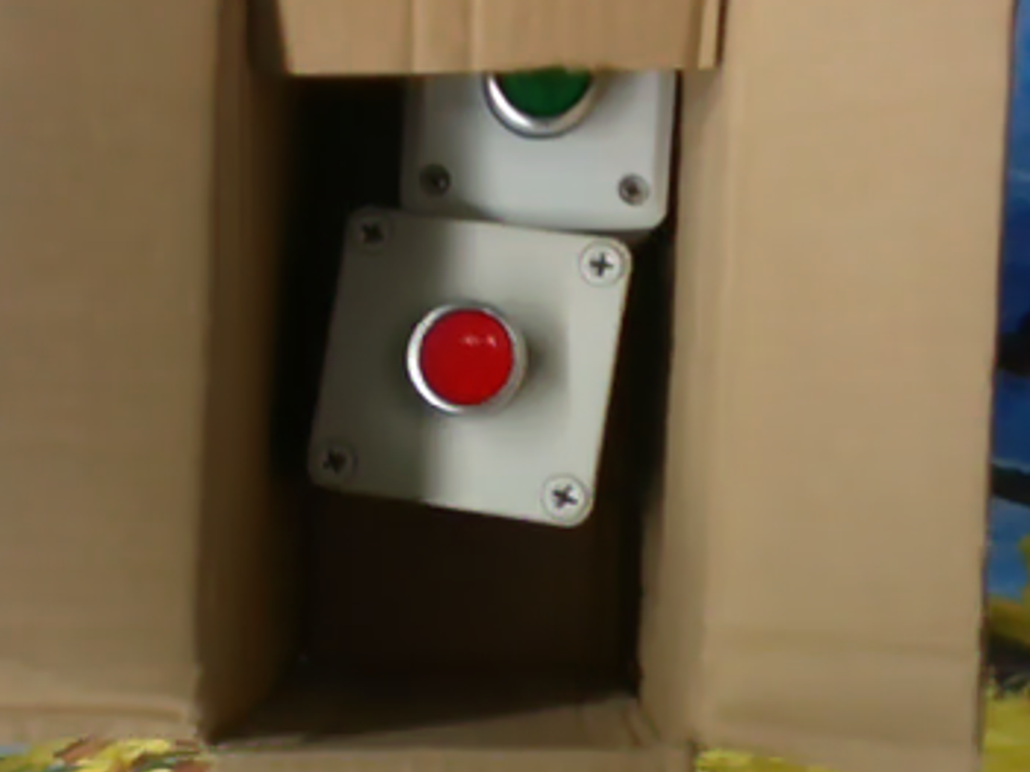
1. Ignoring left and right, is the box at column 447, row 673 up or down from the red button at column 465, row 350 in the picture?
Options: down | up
down
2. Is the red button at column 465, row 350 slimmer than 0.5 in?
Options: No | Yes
No
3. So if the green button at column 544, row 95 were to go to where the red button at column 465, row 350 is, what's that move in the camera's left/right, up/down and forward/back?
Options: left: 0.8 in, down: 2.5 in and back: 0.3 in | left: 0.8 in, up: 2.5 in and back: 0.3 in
left: 0.8 in, down: 2.5 in and back: 0.3 in
